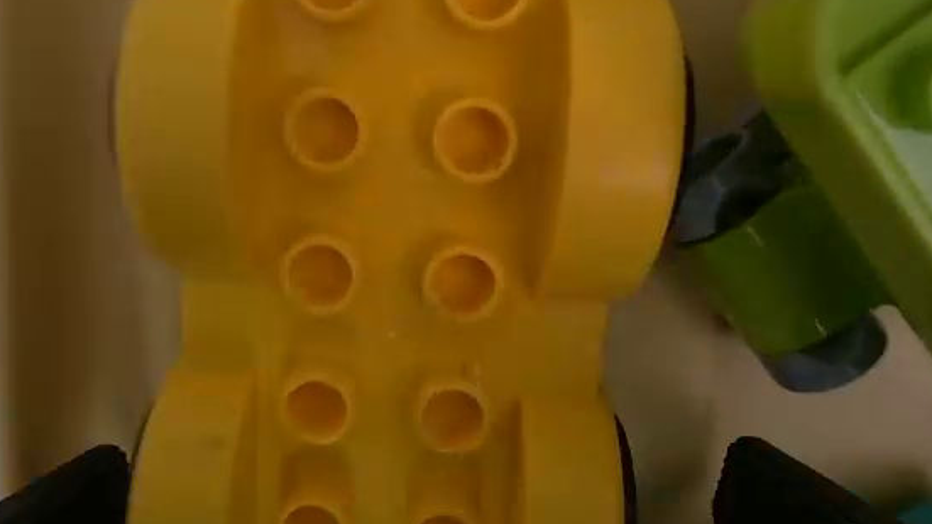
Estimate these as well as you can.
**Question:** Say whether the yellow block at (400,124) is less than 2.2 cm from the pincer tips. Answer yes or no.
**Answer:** No

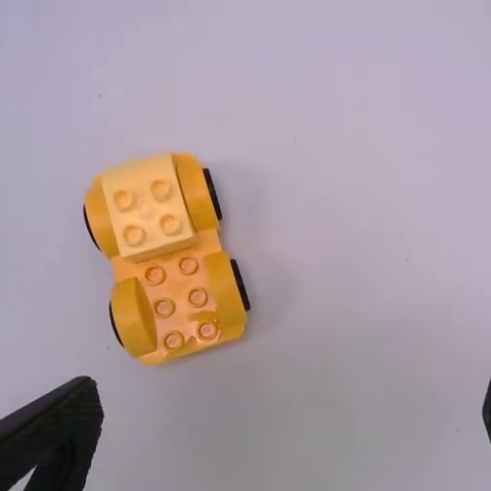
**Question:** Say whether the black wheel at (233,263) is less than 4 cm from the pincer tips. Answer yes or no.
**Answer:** No

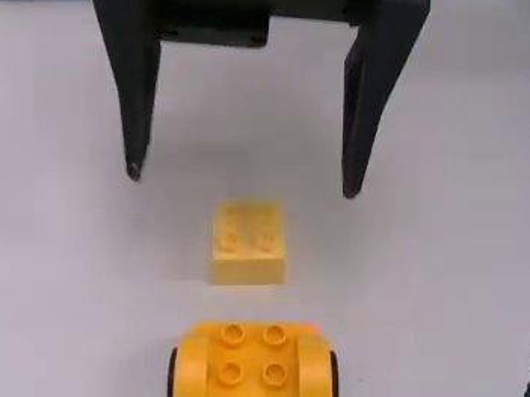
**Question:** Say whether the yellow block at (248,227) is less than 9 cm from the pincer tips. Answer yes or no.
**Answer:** No

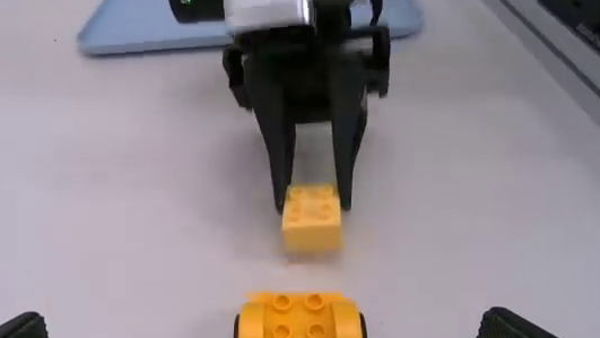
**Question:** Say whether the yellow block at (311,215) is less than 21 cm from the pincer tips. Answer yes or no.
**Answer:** Yes

